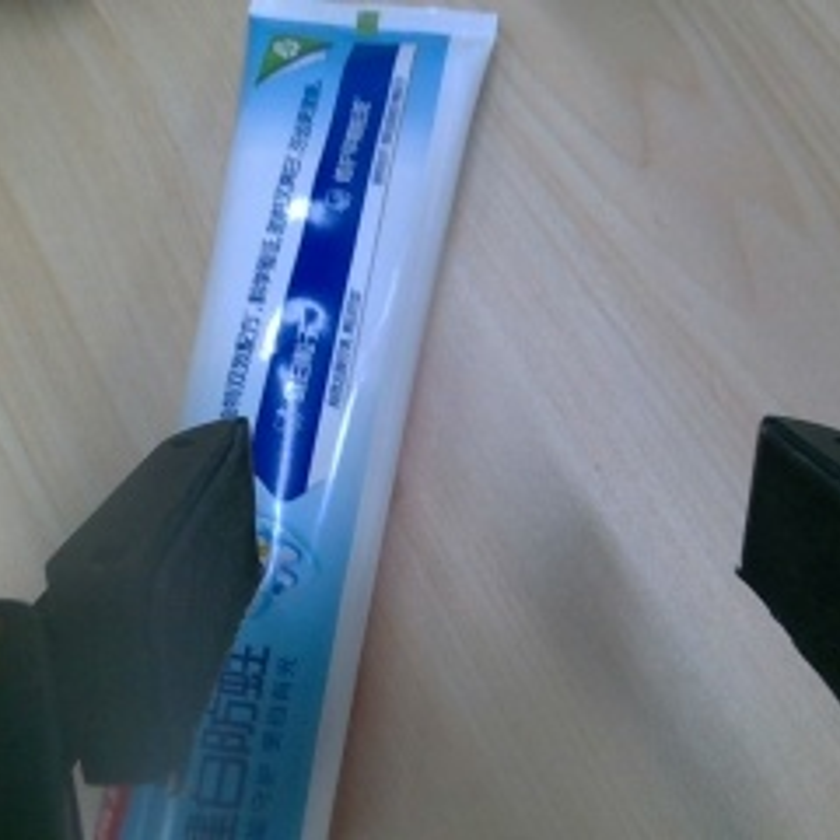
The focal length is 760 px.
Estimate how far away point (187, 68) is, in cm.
18.5
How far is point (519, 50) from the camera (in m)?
0.182
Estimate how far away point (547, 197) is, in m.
0.173
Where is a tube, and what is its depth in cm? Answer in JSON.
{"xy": [365, 75], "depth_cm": 16.6}
